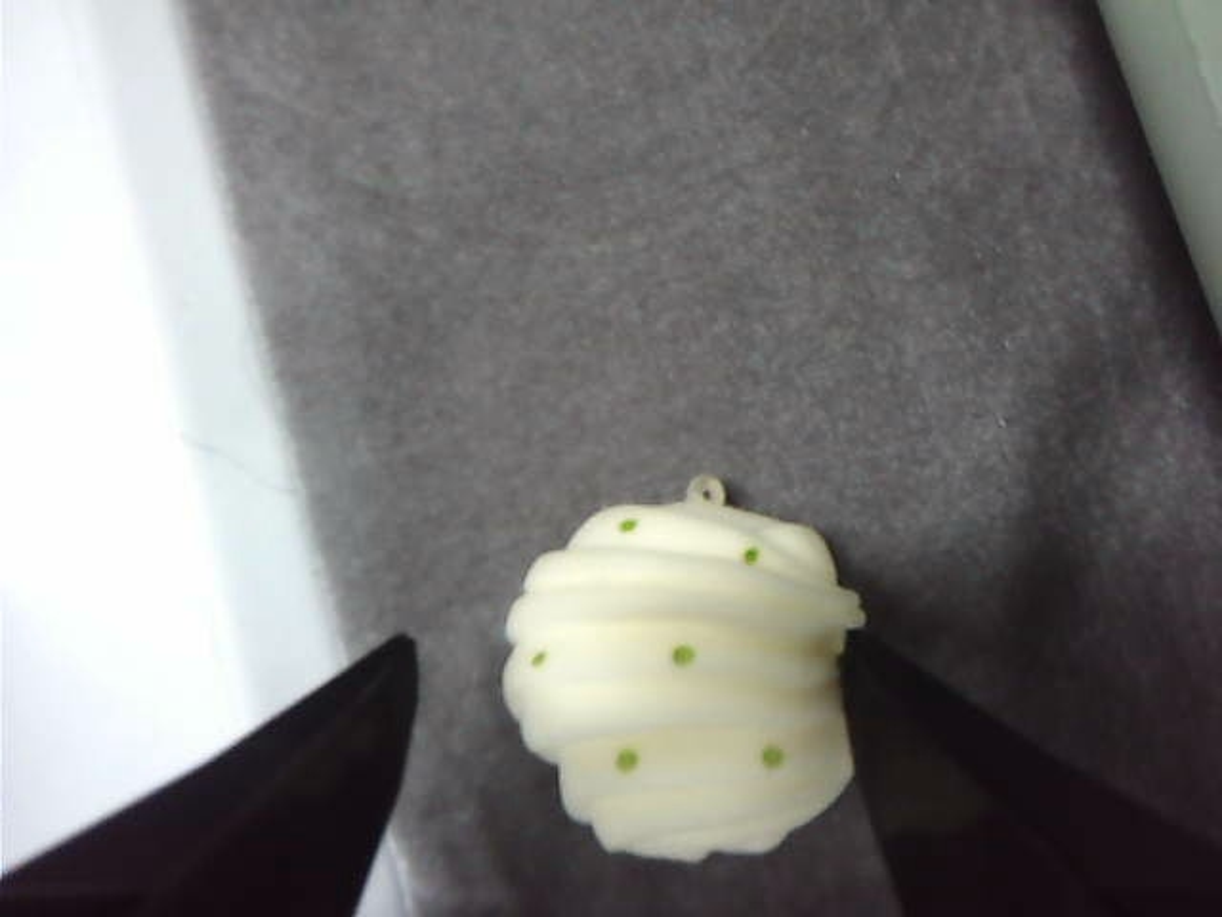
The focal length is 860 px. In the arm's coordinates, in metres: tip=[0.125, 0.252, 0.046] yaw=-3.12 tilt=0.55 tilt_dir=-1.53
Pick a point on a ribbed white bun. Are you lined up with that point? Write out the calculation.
Ribbed white bun: at (678, 677)
Where the gripper would land: (633, 662)
Error right in the picture ≈ 0.006 m
Error up in the picture ≈ -0.001 m
Picture right, in the arm's axes = (cos(yaw), sin(yaw)) = (cos(-3.12), sin(-3.12)) = (-1.000, -0.022)
Picture up, in the arm's axes = (-sin(yaw), cos(yaw)) = (0.022, -1.000)
Move = error right · picture right + error up · picture up = 0.006 · (-1.000, -0.022) + (-0.001) · (0.022, -1.000) = (-0.006, 0.001) m
Target = tip + move = (0.125, 0.252) + (-0.006, 0.001) = (0.119, 0.253) m
Distance to move = √((-0.006)² + 0.001²) = 0.006 m
Lined up (within 0.02 m)? 0.006 < 0.02, so yes
